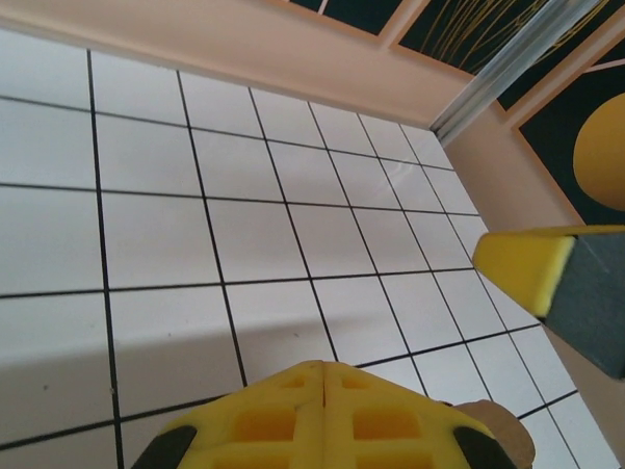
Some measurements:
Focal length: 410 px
The 3D distance between point (414,250) and the box at (500,427) comes to 36.4 cm.
The 3D distance between point (306,234) and point (474,54) comes to 48.9 cm.
The 3D distance between point (391,138) and point (216,319) comes to 46.8 cm.
The 3D distance between point (465,296) and point (574,297) comes to 43.3 cm.
Measured from the camera, point (391,138) is 70.2 cm away.
The scene depth at point (474,54) is 71.2 cm.
